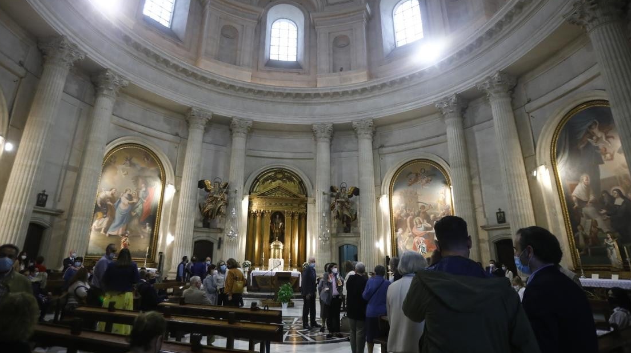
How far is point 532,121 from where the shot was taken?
12698mm

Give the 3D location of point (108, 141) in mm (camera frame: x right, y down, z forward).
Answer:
(-8536, -1459, 13623)

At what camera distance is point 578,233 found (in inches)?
417

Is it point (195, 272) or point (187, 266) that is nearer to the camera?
point (195, 272)

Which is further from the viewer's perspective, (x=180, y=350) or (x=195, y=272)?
(x=195, y=272)

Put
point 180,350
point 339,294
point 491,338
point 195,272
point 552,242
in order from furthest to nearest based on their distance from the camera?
point 195,272 → point 339,294 → point 180,350 → point 552,242 → point 491,338

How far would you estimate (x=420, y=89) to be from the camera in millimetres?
15891

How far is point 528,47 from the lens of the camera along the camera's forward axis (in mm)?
11962

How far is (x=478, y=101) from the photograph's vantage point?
14954 mm

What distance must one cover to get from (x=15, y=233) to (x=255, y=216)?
9.26 m

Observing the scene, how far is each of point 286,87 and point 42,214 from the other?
11476 mm

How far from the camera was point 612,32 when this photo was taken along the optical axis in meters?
9.26

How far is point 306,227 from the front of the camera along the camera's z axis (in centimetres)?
1687

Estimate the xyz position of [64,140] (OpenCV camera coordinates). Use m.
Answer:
(-9.29, -1.33, 12.17)

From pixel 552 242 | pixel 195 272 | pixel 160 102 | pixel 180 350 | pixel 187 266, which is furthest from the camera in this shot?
pixel 160 102

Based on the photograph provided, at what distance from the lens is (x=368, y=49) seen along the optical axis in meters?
18.8

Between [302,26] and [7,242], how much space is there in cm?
1709

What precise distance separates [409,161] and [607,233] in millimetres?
8008

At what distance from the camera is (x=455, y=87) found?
1474 cm

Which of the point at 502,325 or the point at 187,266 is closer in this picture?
the point at 502,325

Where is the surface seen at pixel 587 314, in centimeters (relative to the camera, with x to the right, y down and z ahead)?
(152, 77, 193)

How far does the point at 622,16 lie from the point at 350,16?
12271mm

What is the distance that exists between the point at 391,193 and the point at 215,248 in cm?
877
